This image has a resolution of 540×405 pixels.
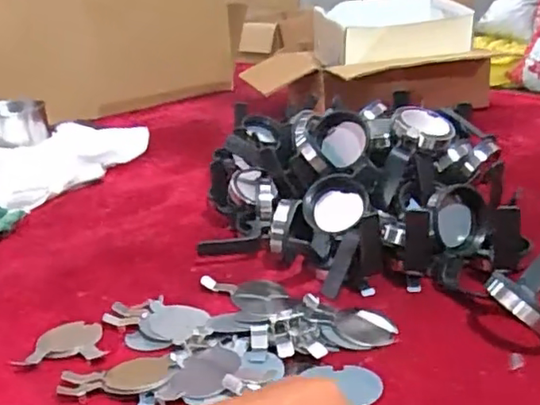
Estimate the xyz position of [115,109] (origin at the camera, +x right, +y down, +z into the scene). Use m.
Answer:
(-0.420, -0.254, 1.669)

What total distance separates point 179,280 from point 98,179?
407mm

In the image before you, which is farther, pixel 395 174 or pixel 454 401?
pixel 395 174

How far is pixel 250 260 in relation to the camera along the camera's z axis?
2.293 ft

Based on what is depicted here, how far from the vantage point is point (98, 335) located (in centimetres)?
57.5

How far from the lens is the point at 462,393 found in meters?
0.47

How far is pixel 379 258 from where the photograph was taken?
0.62 m

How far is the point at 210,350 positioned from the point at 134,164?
0.63 meters

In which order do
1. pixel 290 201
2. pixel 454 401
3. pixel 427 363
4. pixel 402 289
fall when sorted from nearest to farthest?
1. pixel 454 401
2. pixel 427 363
3. pixel 402 289
4. pixel 290 201

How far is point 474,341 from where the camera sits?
529 millimetres

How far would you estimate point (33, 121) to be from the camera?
4.094 ft

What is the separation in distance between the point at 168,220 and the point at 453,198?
39.3cm

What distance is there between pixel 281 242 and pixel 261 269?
1.69 inches

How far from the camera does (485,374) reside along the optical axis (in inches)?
19.20

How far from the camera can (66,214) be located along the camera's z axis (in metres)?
0.91

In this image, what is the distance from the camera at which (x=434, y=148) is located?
70.4cm

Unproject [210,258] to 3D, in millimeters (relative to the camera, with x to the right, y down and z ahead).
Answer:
(-69, 64, 702)

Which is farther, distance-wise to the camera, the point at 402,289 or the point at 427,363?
the point at 402,289

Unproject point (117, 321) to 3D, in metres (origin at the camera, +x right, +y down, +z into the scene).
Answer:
(-0.146, 0.114, 0.587)

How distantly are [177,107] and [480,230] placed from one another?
103.7 centimetres

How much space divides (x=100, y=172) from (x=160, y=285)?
16.03 inches

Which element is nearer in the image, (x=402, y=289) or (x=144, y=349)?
(x=144, y=349)

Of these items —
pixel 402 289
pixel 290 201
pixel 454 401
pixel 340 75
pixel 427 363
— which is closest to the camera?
pixel 454 401
